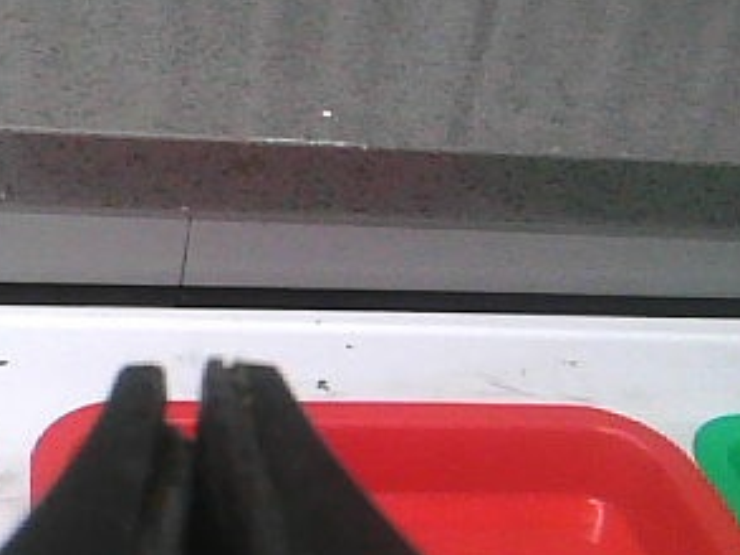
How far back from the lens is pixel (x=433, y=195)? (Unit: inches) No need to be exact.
24
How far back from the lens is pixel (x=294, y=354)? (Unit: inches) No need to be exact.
23
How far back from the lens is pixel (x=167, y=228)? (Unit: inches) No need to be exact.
23
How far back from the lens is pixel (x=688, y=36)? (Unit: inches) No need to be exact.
30
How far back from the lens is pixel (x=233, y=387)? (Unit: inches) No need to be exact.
4
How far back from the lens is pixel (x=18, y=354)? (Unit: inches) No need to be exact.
22
